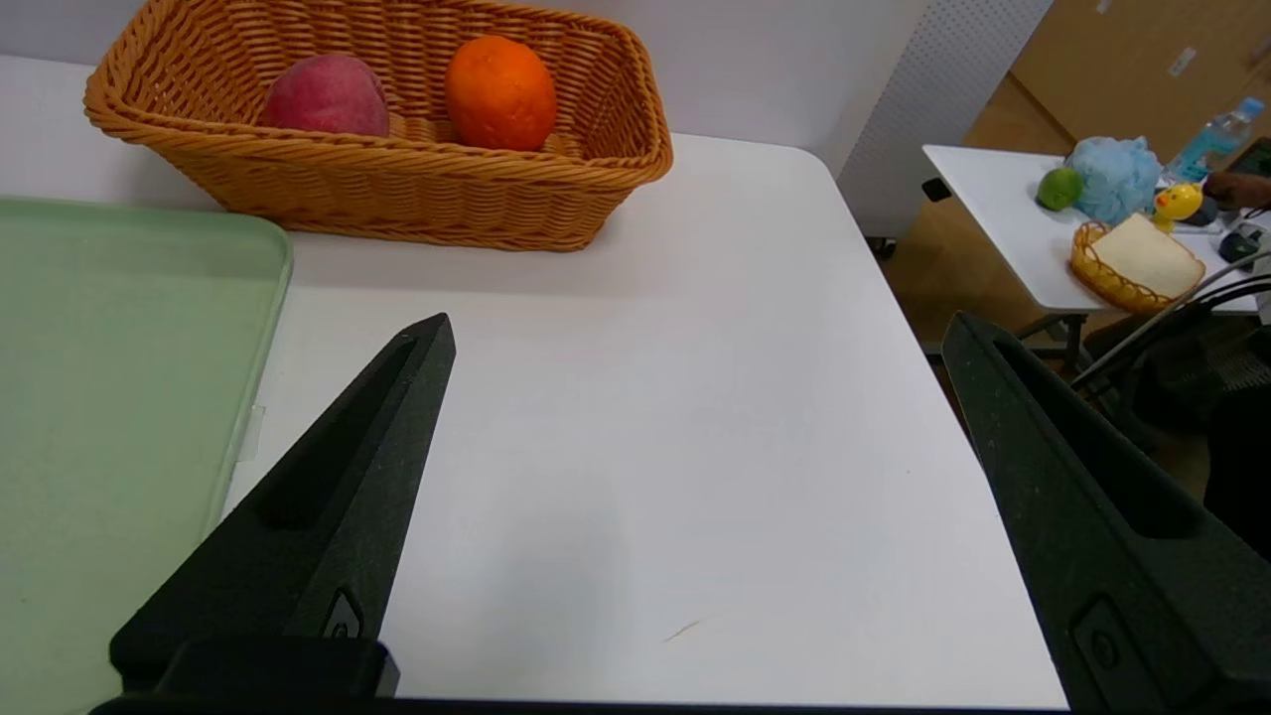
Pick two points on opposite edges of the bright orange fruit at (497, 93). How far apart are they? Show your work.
True size ≈ 6.9 cm
Edges: (446, 93), (554, 93)
Size in the image = 554 − 446 = 108 px
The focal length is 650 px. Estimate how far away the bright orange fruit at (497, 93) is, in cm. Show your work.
Distance = focal length × true size / size in the image = 650 × 6.9 / 108 = 41.5 cm
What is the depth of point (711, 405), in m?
0.373
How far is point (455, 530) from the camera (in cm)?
29.3
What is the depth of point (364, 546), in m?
0.087
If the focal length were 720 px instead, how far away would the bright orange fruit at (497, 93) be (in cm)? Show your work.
Distance = focal length × true size / size in the image = 720 × 6.9 / 108 = 46.0 cm
